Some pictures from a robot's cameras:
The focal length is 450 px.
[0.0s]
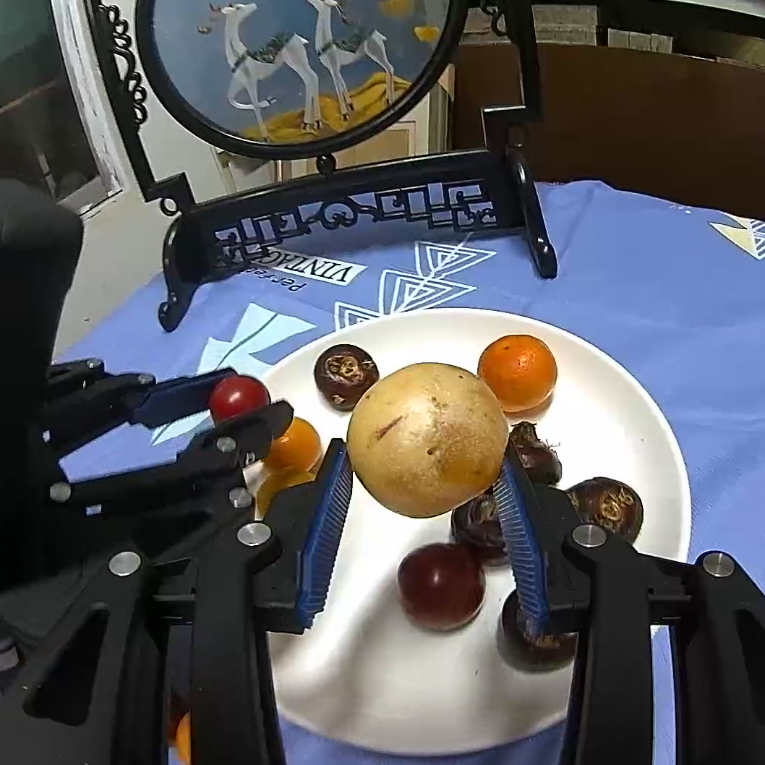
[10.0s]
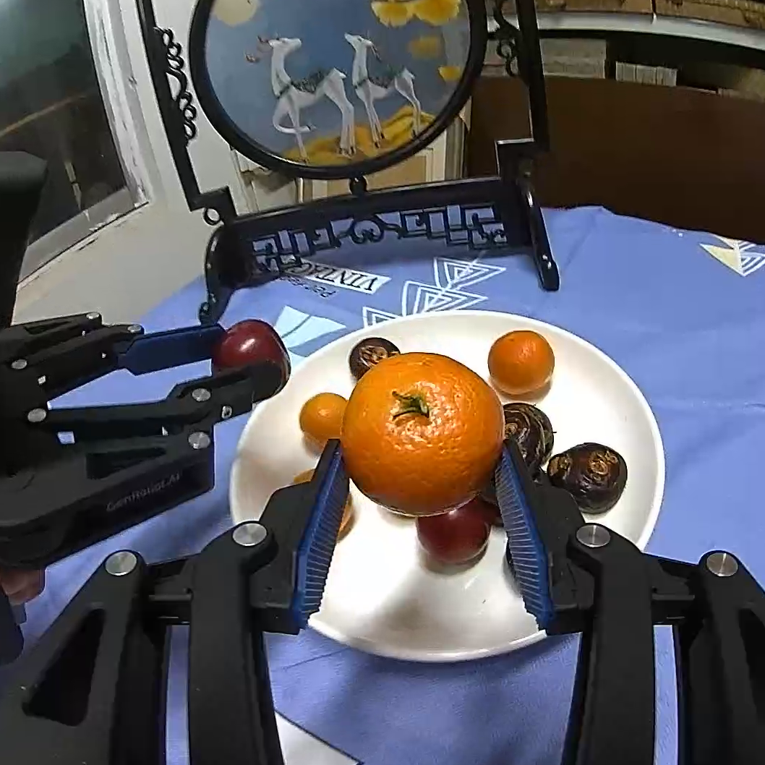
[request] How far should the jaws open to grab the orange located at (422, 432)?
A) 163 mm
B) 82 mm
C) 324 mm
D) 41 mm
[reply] D
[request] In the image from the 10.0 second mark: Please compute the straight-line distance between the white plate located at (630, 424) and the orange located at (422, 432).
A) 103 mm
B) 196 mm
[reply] B
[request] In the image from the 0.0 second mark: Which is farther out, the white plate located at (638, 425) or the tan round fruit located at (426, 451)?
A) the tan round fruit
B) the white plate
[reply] B
